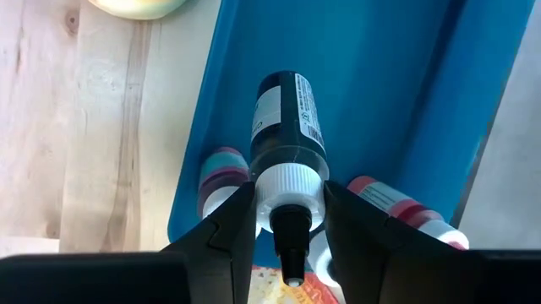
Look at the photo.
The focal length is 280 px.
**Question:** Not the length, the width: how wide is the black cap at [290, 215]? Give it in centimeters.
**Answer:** 1.1 cm

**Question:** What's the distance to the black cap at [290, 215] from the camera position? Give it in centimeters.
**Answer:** 9.4 cm

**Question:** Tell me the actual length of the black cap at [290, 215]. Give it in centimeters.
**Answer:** 2.6 cm

